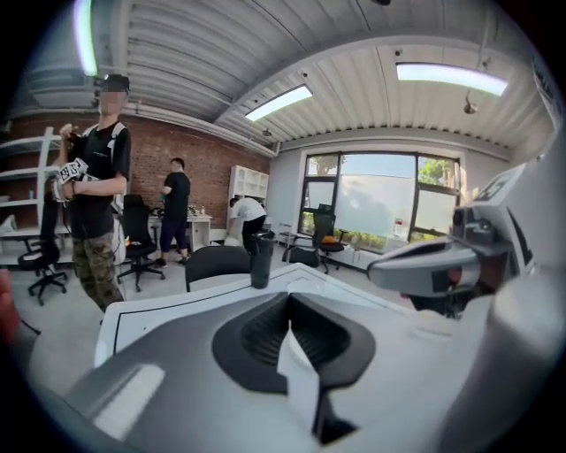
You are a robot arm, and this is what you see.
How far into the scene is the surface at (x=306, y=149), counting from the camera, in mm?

Around 3063 millimetres.

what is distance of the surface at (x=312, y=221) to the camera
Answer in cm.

Close to 352.8 centimetres.

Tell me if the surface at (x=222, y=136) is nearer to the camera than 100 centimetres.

No

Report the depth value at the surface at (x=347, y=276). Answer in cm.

224.5 centimetres, roughly.

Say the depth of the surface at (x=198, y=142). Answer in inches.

The camera is 87.7 inches from the surface at (x=198, y=142).

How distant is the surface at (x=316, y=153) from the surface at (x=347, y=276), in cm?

Close to 300.7 centimetres.

